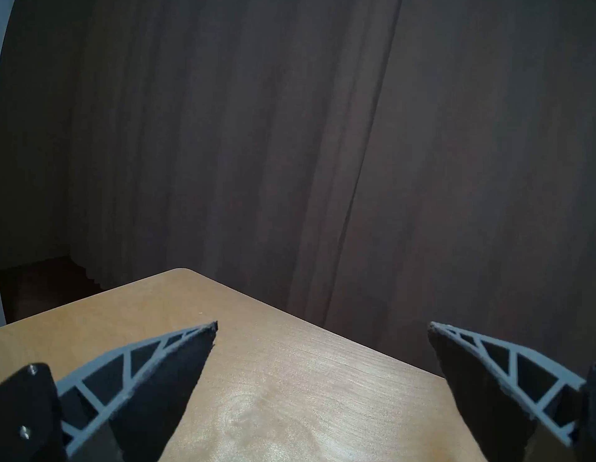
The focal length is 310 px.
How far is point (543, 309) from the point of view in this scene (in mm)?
692

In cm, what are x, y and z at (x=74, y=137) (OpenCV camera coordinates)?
(-122.2, -51.3, 157.0)

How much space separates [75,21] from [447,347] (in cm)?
206.2

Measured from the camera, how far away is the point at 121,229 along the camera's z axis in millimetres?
1483

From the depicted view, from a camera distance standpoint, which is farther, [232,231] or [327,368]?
[232,231]

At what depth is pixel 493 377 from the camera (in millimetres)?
65

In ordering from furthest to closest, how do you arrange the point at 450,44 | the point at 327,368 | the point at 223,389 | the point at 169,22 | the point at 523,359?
the point at 169,22, the point at 450,44, the point at 327,368, the point at 223,389, the point at 523,359

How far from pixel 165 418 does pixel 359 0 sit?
106.4 centimetres

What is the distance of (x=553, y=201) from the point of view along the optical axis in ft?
2.136

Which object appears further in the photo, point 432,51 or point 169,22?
point 169,22

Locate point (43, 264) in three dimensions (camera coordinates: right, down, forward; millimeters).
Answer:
(-1650, 205, 1821)

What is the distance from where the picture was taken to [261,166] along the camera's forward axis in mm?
1057

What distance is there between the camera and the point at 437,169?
0.784 m

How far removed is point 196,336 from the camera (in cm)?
9.5

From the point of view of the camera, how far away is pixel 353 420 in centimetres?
26.8

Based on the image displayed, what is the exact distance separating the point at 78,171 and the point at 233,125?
1.099 meters

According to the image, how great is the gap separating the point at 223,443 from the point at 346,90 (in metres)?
0.906

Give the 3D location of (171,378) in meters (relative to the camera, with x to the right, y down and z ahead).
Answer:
(-0.035, 0.040, 0.080)

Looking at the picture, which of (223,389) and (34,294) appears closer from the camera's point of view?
(223,389)

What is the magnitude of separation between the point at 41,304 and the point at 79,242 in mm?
416

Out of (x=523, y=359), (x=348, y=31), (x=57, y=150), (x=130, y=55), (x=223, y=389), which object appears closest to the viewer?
(x=523, y=359)

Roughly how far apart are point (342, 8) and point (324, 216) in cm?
63.3

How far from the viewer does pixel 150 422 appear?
0.230ft
